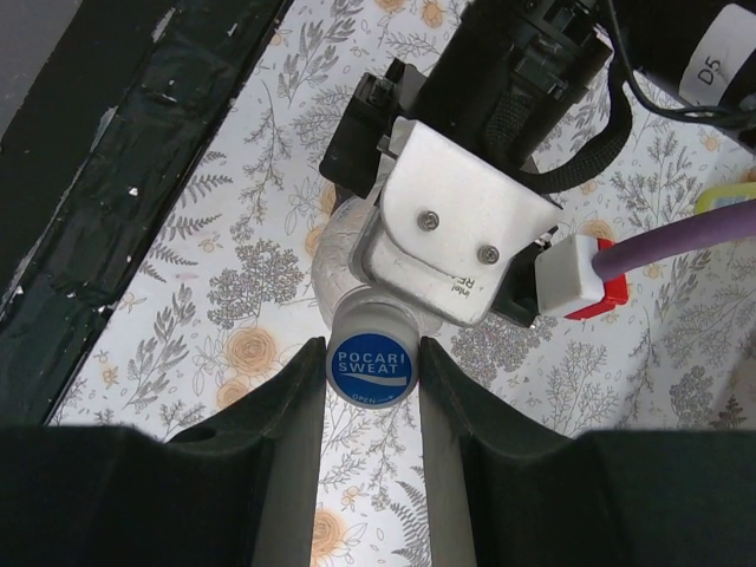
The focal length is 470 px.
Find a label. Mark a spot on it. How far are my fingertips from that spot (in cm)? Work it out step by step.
Where the fingertips would meet: pixel (374, 348), depth ≈ 14.9 cm
Label: pixel (371, 366), depth ≈ 13.5 cm
Forward = object depth - fingertip depth = 13.5 - 14.9 = -1.4 cm
Right of the fingertips ≈ -0.1 cm
Down from the fingertips ≈ 0.3 cm
Distance = sqrt(forward^2 + right^2 + down^2) = sqrt((-1.4)^2 + (-0.1)^2 + 0.3^2) = 1.4 cm
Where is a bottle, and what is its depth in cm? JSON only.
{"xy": [376, 330], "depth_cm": 13.4}
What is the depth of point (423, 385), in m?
0.102
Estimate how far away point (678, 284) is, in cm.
45.4
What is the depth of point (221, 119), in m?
0.367
